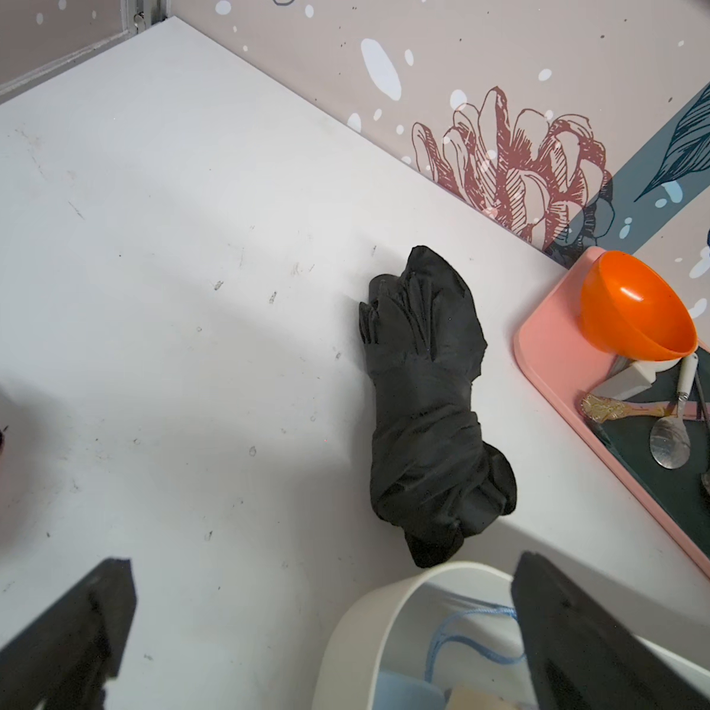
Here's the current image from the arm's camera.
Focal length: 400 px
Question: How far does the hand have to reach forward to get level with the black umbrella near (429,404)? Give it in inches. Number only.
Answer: 5.3

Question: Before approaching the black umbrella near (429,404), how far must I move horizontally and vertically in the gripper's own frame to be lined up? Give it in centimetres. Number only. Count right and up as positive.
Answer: [+6.2, -4.7]

